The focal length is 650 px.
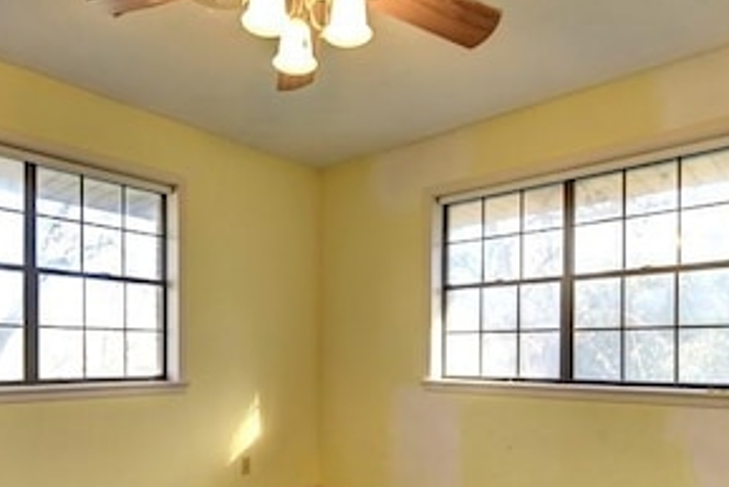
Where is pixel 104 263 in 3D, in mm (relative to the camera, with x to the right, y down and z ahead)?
(-1557, 128, 3767)

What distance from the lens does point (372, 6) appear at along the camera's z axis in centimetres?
236

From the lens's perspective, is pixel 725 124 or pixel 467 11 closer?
pixel 467 11

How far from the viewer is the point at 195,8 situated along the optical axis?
115 inches

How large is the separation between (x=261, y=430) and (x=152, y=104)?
2262 millimetres

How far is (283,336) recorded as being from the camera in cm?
474

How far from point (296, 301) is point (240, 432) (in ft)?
3.59

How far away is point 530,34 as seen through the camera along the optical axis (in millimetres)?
3322

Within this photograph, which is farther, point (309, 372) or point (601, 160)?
point (309, 372)

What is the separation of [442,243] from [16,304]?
271 centimetres

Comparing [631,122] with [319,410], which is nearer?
[631,122]

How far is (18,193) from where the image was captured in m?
3.40

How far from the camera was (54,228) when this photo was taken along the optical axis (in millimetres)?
3530

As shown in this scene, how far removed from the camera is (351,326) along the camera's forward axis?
4.87 m

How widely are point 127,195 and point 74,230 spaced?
441 millimetres

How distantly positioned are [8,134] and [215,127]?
133 cm

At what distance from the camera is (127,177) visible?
390 cm

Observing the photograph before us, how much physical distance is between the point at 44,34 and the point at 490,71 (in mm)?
2203

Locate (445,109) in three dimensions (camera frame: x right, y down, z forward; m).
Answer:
(0.44, -0.75, 4.18)

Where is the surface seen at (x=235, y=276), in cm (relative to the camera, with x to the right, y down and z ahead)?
(-91, 24, 446)

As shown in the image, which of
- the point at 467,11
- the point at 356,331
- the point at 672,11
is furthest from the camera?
the point at 356,331

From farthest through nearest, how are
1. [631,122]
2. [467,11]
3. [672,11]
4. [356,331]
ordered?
[356,331], [631,122], [672,11], [467,11]

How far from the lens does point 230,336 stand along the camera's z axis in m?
4.34
